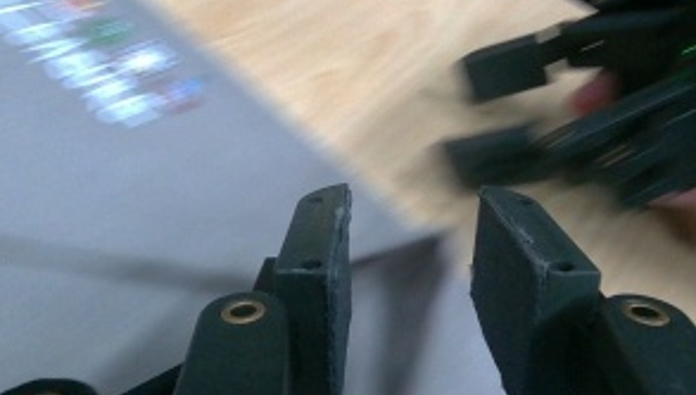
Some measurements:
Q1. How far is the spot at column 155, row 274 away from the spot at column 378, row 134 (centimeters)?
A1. 11.2cm

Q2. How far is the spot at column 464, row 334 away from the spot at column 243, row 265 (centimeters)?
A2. 8.2cm

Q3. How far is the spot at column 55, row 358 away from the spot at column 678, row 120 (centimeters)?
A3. 20.4cm

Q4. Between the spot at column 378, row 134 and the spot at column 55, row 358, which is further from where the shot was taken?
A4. the spot at column 378, row 134

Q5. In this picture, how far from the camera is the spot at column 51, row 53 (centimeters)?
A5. 22.1cm

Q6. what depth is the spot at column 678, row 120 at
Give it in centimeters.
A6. 16.1cm

